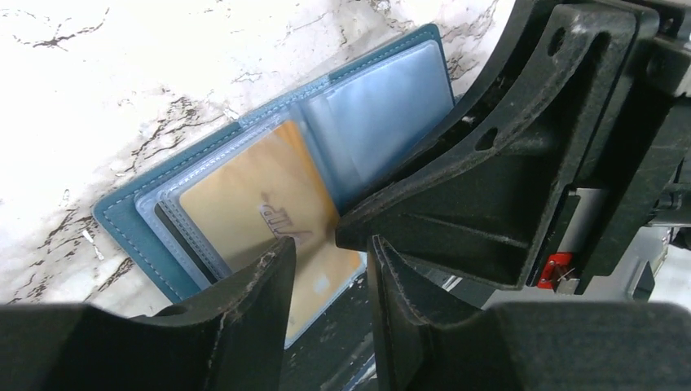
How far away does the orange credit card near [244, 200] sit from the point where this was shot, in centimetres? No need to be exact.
14
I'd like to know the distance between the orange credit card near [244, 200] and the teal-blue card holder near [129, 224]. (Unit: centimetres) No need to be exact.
4
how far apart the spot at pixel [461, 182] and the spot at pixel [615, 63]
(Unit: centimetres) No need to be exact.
6
